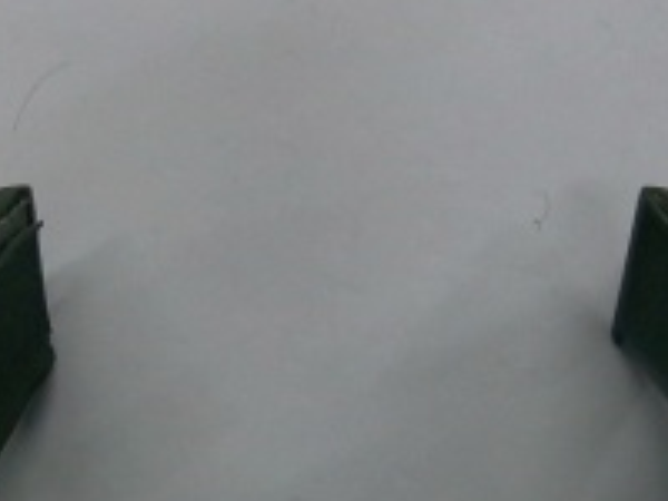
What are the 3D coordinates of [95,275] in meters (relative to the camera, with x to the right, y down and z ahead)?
(-0.035, 0.004, 0.104)

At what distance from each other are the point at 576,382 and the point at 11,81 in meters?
0.100

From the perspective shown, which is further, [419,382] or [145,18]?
[145,18]

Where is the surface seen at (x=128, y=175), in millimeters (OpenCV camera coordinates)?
(-32, -12, 111)

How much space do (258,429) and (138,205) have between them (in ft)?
0.126

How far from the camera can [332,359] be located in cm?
10.2

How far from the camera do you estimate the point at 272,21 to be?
126 millimetres

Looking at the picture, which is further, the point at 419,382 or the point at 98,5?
the point at 98,5

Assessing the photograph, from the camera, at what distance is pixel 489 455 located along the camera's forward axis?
3.87 inches

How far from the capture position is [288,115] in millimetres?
118

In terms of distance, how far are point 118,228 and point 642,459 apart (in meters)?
0.080

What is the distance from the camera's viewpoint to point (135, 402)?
97 mm

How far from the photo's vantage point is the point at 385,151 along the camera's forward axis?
0.117 metres

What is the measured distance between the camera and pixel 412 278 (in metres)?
0.108

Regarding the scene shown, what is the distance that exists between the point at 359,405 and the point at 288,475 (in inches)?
0.52

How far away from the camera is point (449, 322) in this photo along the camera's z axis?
0.347ft

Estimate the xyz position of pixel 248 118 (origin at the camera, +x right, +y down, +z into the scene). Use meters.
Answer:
(-0.014, -0.022, 0.117)

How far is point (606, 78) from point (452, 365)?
0.060 metres

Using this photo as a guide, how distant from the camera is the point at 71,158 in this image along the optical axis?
0.111 metres

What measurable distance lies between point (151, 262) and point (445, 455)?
0.049 metres

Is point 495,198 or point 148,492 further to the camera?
point 495,198
